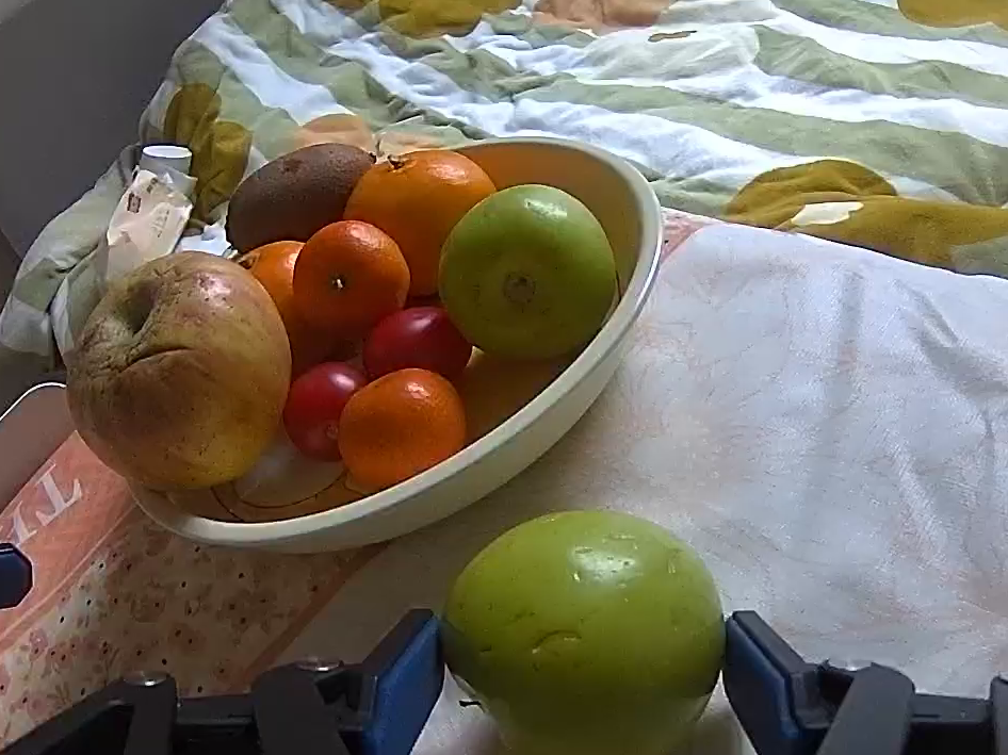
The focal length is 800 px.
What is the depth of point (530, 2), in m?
1.118
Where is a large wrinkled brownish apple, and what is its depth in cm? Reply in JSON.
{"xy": [179, 372], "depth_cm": 19.2}
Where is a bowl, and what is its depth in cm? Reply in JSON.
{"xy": [634, 286], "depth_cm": 21.4}
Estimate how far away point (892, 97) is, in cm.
68.6
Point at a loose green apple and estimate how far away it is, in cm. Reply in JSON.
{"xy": [584, 638], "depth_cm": 11.9}
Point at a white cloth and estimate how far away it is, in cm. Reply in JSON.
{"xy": [994, 446], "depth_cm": 18.4}
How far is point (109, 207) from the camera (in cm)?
102.9
